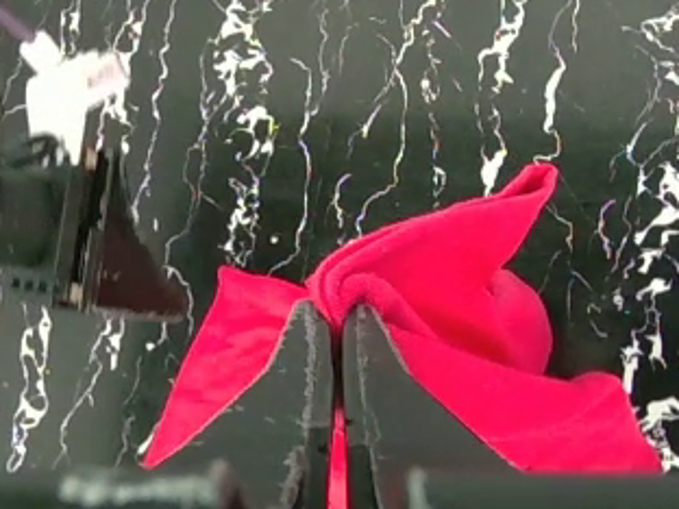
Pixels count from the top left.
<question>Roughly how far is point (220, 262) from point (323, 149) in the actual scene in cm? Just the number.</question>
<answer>11.6</answer>
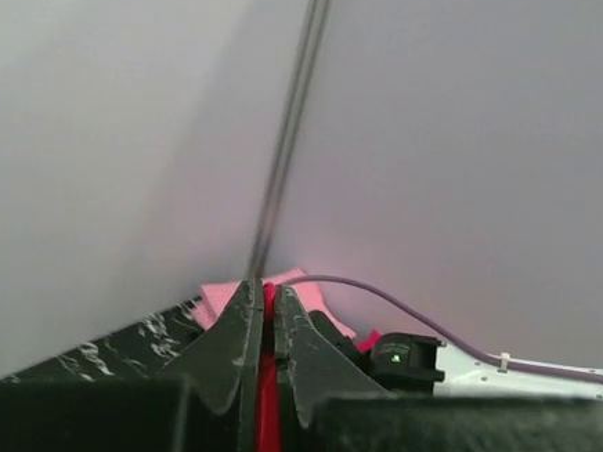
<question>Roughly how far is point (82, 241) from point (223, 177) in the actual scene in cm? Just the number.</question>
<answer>29.5</answer>
